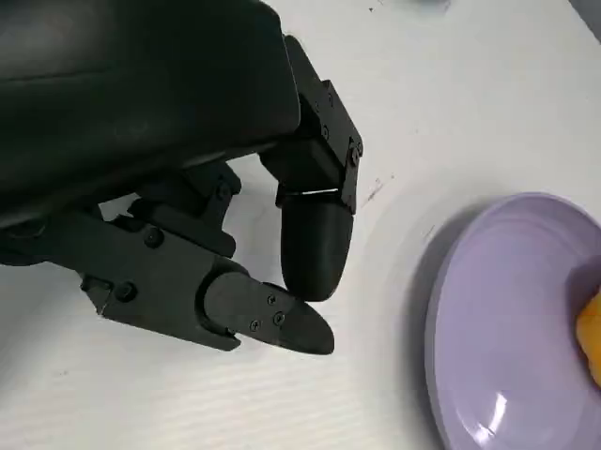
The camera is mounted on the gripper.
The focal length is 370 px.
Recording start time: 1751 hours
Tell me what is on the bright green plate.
The plate is purple, not green; a yellow-orange object is on it.

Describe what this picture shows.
A black robotic gripper hovers over a white surface beside a round dish with a partly visible item in it.

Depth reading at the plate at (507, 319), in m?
~0.240 m

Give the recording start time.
1751 hours

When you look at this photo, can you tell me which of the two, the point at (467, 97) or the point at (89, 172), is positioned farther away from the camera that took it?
the point at (467, 97)

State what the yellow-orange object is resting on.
The purple plate

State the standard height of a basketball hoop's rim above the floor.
10 feet (about 3.05 metres)

